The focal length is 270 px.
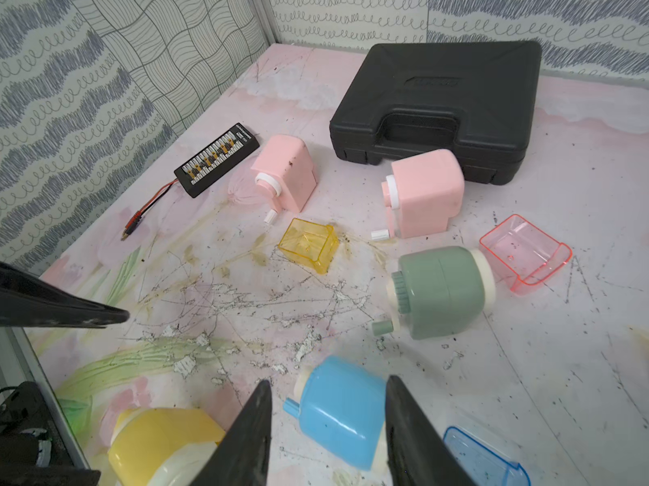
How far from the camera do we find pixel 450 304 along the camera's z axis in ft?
0.69

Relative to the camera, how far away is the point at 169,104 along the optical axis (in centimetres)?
55.9

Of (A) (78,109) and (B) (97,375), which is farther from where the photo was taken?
(A) (78,109)

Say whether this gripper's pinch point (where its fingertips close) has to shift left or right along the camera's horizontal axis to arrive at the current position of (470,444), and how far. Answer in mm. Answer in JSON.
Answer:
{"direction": "right", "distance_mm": 120}

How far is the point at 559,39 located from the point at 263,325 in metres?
0.55

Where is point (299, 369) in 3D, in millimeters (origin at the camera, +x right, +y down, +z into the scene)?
(-26, 124, 289)

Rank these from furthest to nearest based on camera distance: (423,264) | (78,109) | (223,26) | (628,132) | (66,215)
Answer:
1. (223,26)
2. (66,215)
3. (78,109)
4. (628,132)
5. (423,264)

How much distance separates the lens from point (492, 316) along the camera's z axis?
26.7 centimetres

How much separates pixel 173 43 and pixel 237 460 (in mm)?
676

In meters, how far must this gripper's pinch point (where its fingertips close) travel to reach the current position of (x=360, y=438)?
0.11

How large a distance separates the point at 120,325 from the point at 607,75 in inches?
29.85

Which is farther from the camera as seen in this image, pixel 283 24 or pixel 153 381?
pixel 283 24

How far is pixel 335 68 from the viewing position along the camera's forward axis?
21.19 inches

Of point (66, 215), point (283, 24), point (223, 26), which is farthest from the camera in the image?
point (283, 24)

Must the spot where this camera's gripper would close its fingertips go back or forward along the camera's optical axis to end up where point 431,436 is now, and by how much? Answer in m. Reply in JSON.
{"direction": "back", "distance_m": 0.028}

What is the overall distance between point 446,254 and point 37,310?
0.834ft

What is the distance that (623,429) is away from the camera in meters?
0.21

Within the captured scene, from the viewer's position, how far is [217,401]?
29.5 cm

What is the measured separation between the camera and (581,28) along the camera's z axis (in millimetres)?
364

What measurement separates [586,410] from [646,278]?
13.2 cm

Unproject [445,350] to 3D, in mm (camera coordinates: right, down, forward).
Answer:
(117, 96, 264)

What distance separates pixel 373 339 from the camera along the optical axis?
0.28 m

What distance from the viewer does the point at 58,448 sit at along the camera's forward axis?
0.31 meters

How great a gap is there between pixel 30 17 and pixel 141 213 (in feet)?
0.92

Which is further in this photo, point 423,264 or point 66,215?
point 66,215

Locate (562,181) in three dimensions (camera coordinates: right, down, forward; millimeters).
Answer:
(275, -67, 313)

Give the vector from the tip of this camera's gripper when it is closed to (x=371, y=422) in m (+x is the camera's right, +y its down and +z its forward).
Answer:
(0.030, 0.061, 0.085)
